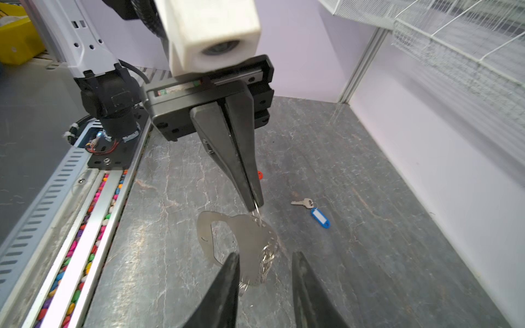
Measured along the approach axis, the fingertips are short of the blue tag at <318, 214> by 245 millimeters.
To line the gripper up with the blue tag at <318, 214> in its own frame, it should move 120 millimeters right and 199 millimeters down.
